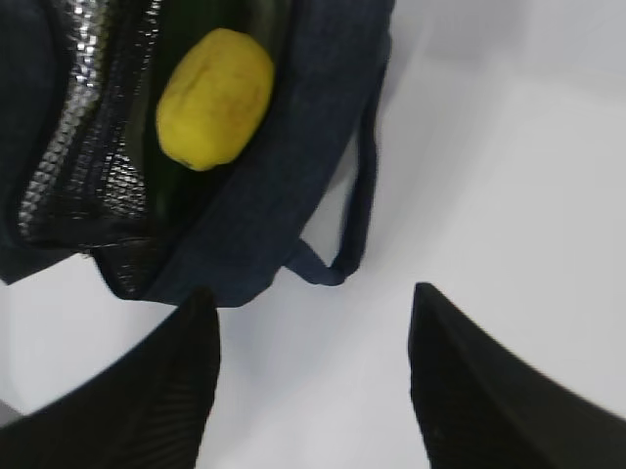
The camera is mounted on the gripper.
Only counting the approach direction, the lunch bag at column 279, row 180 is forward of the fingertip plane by 119 mm.
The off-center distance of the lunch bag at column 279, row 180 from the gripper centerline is 13 mm to the left.
